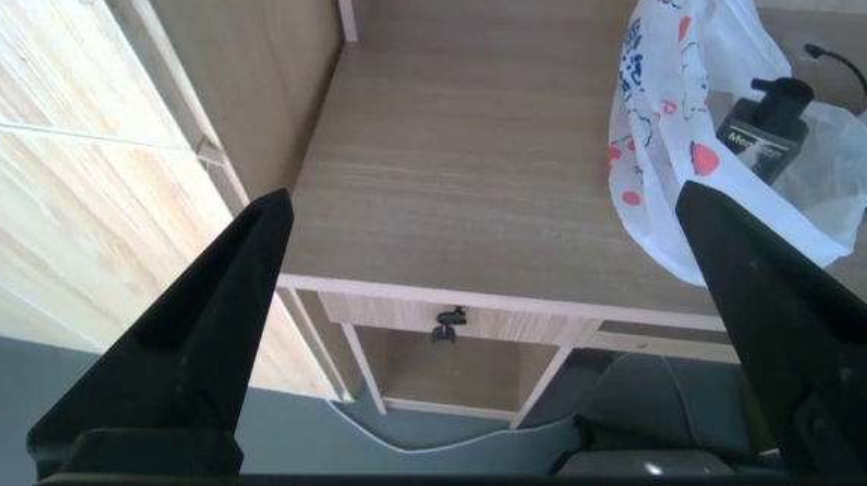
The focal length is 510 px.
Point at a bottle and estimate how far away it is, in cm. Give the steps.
Pixel: (763, 132)
Endpoints: (742, 100), (801, 144)
Apparent span = √((801 − 742)² + (144 − 100)²) = 74 px
True span ≈ 5.7 cm
Distance from the camera = focal length × true span / apparent span = 510 × 5.7 / 74 = 39.3 cm
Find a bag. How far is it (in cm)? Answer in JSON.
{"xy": [700, 47], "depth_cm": 42.3}
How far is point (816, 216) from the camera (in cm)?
42.6
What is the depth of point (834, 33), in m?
0.632
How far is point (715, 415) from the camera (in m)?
1.034
